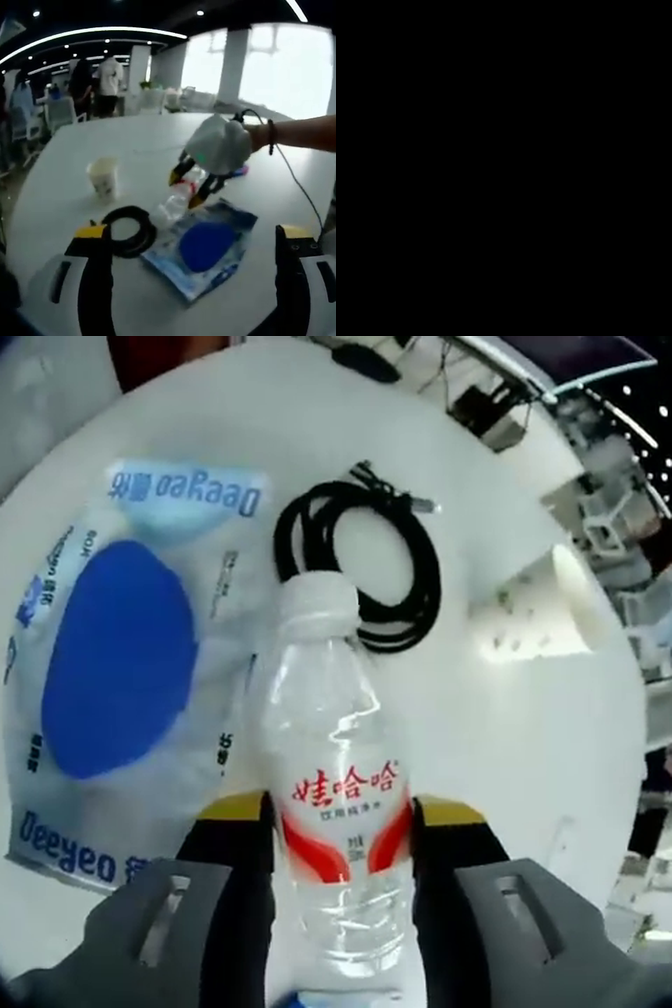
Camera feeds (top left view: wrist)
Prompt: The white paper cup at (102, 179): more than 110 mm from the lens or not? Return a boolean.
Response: True

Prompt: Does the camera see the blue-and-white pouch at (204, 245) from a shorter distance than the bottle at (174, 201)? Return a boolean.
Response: True

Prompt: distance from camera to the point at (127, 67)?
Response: Roughly 4469 mm.

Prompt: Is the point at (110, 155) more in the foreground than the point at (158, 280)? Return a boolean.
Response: False

